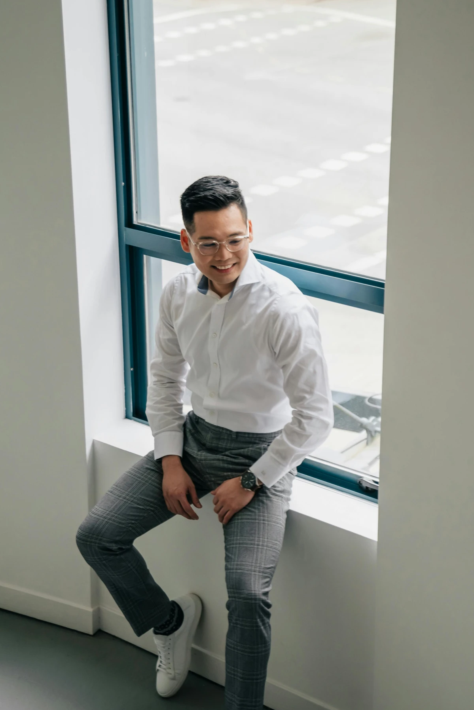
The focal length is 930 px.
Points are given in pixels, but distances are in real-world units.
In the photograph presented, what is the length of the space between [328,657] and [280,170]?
1428mm

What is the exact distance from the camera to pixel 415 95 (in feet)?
6.95

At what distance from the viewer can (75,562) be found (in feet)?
10.6

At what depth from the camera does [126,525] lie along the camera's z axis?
271 cm

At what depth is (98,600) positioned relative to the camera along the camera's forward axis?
3281 mm

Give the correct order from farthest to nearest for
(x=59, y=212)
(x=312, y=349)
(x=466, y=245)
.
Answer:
1. (x=59, y=212)
2. (x=312, y=349)
3. (x=466, y=245)

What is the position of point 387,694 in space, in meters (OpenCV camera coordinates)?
(0.42, 0.94, 2.55)

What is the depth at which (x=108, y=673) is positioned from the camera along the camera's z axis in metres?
3.05

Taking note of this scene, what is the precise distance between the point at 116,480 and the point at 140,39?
1.40m

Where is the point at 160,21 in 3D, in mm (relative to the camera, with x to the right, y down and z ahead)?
(-234, -1021, 2888)

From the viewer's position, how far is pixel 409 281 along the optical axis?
2231 mm

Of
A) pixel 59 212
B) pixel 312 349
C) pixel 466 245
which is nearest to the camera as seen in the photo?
pixel 466 245

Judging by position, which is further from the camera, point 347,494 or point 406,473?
point 347,494

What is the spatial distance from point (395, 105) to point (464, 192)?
0.27 m

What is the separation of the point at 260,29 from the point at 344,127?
39 centimetres

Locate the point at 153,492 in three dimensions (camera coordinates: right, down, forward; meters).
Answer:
(-0.25, 0.41, 2.77)

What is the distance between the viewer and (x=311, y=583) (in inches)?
106

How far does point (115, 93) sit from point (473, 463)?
64.8 inches

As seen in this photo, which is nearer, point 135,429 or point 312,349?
point 312,349

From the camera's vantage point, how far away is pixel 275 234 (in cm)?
278

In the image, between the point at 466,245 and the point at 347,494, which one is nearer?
the point at 466,245

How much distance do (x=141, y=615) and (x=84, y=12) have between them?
1.84 metres

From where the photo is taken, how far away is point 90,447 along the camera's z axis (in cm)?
312
